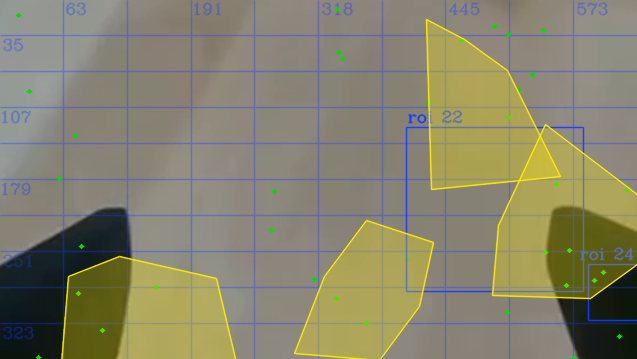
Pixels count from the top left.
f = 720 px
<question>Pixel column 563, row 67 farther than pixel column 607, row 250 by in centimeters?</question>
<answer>13.9</answer>
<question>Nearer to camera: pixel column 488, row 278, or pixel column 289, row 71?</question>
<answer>pixel column 488, row 278</answer>
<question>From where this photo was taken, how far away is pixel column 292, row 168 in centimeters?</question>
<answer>22.1</answer>
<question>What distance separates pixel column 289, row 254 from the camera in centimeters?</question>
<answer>20.7</answer>
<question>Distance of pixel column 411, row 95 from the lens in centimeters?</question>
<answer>23.2</answer>
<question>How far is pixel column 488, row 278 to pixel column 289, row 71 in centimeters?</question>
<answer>9.5</answer>
